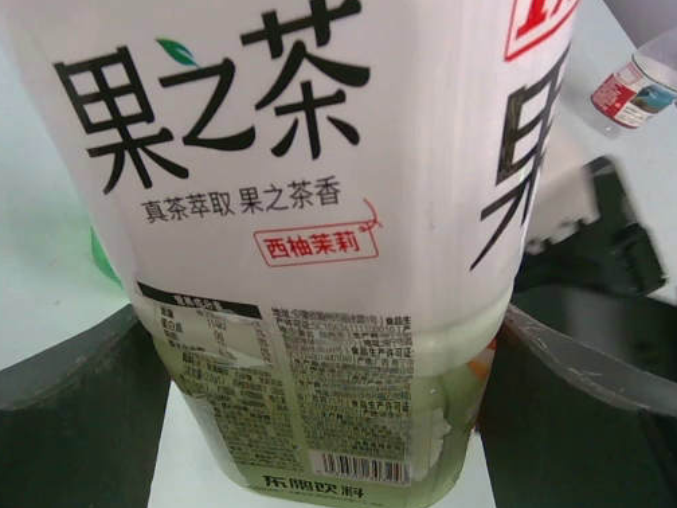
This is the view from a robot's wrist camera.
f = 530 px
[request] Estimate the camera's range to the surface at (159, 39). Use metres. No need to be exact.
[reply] approximately 0.06 m
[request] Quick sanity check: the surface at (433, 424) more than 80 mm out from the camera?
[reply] yes
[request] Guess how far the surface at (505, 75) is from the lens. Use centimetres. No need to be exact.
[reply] approximately 6 cm
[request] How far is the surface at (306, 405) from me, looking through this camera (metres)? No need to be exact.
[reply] approximately 0.11 m
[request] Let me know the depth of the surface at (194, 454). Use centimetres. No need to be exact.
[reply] approximately 31 cm
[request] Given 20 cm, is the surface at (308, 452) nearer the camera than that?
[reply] yes
